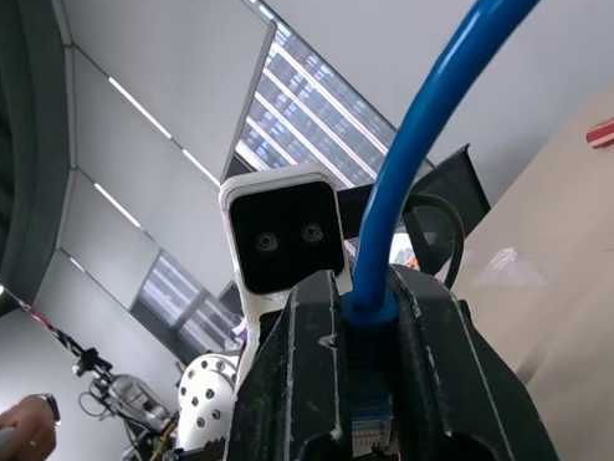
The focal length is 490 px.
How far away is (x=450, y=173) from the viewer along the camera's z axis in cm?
105.1

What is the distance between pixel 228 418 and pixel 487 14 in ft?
0.842

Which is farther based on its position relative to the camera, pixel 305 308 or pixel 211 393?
pixel 211 393

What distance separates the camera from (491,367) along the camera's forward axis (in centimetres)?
6.4

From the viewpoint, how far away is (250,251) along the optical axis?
0.196 metres

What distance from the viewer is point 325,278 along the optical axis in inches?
3.34

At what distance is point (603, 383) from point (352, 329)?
0.871 ft

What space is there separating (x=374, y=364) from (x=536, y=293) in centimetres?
39.3

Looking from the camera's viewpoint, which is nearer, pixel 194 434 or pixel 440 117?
pixel 440 117

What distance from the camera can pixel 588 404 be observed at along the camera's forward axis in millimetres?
272

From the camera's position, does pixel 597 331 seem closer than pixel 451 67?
No

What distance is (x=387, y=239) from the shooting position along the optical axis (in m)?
0.072

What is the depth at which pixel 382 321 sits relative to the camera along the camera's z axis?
77 millimetres

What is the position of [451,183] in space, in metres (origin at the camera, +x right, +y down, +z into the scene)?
(0.312, -0.101, 1.056)

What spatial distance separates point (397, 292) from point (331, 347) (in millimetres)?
21

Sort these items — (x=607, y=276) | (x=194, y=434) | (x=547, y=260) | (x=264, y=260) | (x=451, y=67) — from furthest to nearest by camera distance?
(x=547, y=260)
(x=607, y=276)
(x=194, y=434)
(x=264, y=260)
(x=451, y=67)

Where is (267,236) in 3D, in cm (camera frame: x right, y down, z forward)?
(-1.6, 0.3, 19.6)

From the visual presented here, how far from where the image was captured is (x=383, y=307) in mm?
79

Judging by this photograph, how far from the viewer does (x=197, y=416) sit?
0.275 meters

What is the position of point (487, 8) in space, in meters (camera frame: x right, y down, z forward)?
(0.021, -0.026, 0.057)

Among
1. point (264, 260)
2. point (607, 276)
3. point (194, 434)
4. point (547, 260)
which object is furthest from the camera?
point (547, 260)
